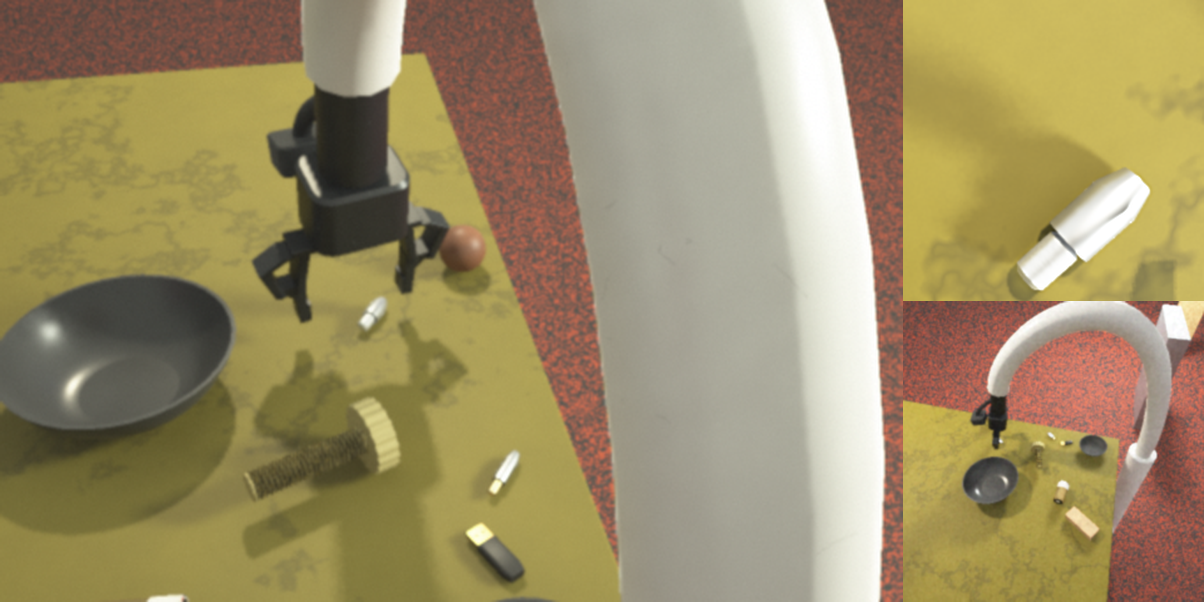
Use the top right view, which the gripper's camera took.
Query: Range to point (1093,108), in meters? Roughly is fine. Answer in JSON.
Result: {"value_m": 0.13}
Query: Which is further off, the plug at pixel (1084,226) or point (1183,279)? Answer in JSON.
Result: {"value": "point (1183,279)"}
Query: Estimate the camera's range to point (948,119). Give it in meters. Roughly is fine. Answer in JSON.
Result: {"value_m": 0.12}
